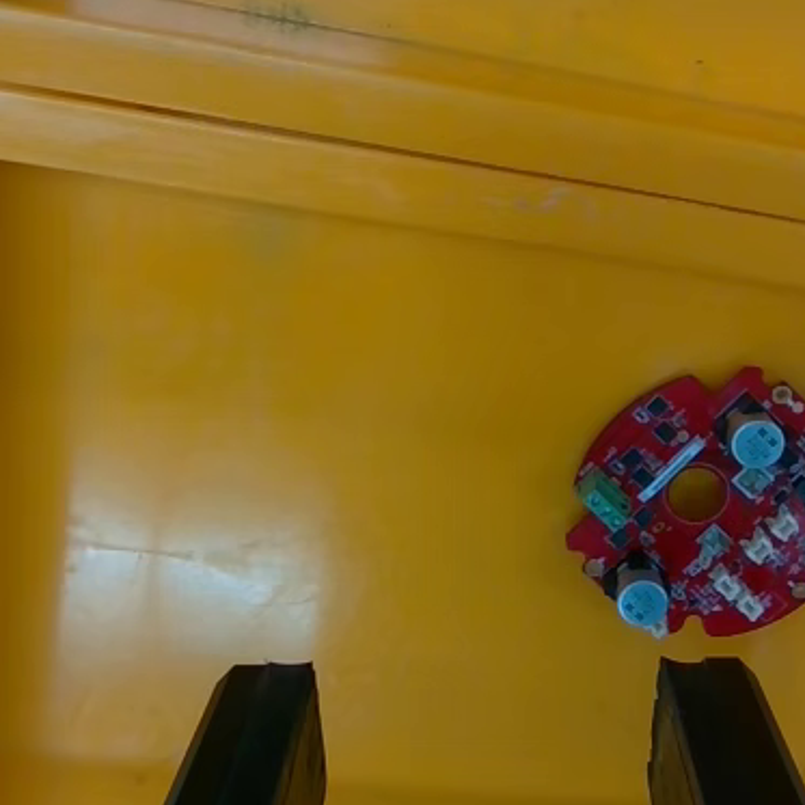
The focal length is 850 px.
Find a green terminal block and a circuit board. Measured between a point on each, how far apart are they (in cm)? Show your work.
Green terminal block: at (609, 503), depth ≈ 26.2 cm
Circuit board: at (778, 521), depth ≈ 27.4 cm
Difference in the image plane ≈ 5.7 cm
Depth difference = 27.4 - 26.2 = 1.2 cm
Straight-line distance = sqrt(difference in the image plane^2 + depth difference^2) = sqrt(5.7^2 + 1.2^2) = 5.8 cm
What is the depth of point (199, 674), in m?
0.295
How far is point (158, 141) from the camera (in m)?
0.175
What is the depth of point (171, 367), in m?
0.259
